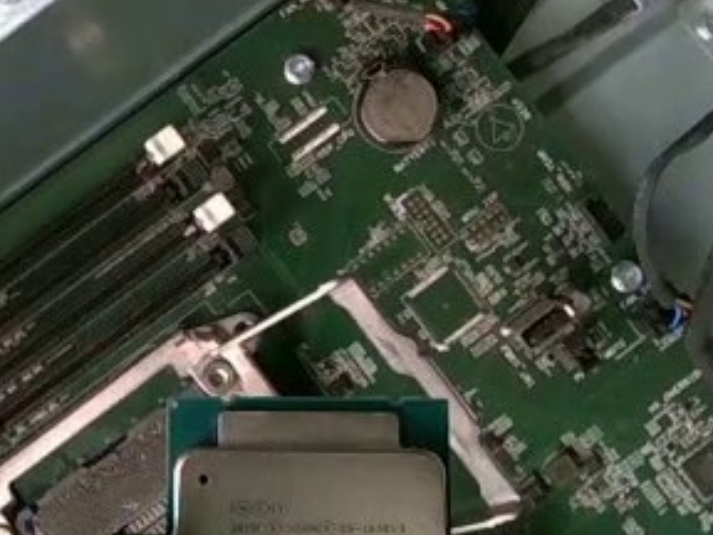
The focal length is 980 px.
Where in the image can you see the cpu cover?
(276,313)

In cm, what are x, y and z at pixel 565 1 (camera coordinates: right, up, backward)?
(5.9, 7.5, -27.8)

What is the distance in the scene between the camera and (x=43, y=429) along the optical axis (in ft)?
0.82

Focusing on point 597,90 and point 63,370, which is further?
point 597,90

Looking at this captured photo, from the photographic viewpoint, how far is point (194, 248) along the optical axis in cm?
25.1

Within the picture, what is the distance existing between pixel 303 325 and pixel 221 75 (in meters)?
0.07

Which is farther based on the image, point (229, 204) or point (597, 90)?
point (597, 90)

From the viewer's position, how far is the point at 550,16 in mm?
277

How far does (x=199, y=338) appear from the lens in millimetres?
252

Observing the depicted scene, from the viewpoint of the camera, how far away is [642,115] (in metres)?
0.28

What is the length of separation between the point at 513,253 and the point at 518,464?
54 mm

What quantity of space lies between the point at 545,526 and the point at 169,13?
0.533ft

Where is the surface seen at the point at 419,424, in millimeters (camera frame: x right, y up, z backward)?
(9, -24, -159)

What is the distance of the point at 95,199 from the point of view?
0.25m

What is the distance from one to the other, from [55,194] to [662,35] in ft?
0.57

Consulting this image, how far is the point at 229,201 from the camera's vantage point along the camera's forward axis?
0.24 m

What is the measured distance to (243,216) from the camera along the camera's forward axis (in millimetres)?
252
